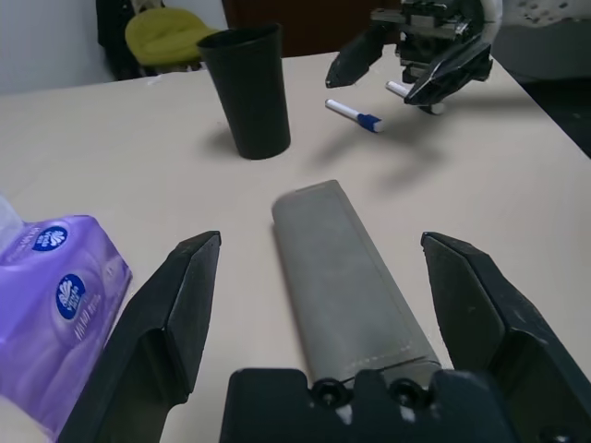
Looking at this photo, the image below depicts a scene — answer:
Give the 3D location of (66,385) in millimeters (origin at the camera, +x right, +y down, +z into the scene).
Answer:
(-121, 88, 186)

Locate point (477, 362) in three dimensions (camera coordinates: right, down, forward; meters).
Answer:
(0.043, 0.034, 0.085)

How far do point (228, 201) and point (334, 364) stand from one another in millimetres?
200

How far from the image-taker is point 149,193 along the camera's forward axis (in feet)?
1.201

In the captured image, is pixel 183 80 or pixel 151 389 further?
pixel 183 80

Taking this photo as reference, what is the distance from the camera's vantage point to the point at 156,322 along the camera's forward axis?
7.7cm

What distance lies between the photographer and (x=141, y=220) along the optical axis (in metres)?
0.331

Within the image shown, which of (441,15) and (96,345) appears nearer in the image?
(96,345)

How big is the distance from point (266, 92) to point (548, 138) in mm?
259

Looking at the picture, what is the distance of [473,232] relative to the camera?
25.0cm

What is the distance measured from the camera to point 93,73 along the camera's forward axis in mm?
1951

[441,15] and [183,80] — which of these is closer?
[441,15]

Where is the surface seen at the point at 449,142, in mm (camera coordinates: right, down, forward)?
(147, -73, 347)

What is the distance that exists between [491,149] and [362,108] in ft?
0.550

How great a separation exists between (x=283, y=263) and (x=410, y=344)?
4.38 inches

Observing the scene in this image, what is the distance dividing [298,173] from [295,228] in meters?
0.117

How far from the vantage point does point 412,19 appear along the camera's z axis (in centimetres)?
28.2

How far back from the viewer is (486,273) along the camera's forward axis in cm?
9.0

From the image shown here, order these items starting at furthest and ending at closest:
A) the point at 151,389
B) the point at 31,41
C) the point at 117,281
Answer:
the point at 31,41 > the point at 117,281 > the point at 151,389

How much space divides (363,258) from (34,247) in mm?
193

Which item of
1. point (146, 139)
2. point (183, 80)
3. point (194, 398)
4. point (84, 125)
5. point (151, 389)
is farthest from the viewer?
point (183, 80)

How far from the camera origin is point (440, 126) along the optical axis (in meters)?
0.374

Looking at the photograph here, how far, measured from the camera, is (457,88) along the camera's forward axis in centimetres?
26.0
